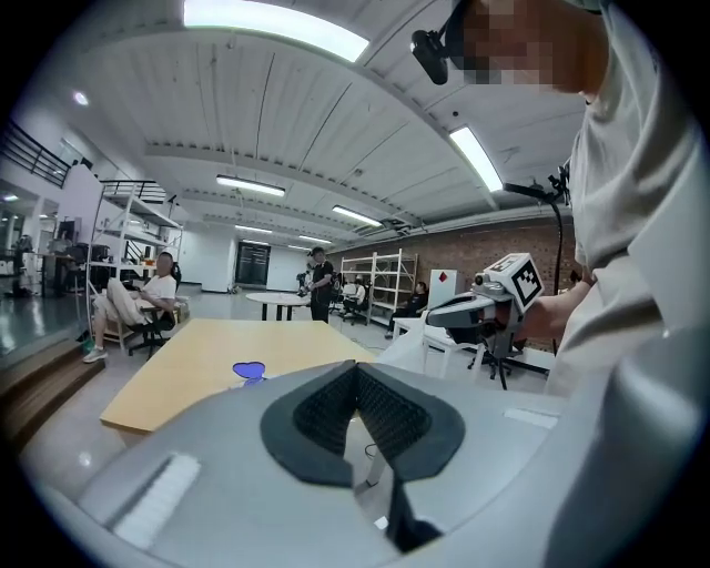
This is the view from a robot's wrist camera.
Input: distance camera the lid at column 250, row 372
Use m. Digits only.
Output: 0.46
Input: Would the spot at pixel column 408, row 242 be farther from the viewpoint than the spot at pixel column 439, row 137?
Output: yep
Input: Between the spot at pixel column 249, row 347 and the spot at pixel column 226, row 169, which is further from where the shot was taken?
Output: spot at pixel column 226, row 169
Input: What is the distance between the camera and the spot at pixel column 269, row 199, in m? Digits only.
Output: 3.73
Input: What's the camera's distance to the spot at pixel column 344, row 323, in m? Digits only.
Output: 4.36
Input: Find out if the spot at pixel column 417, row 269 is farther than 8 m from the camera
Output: nope
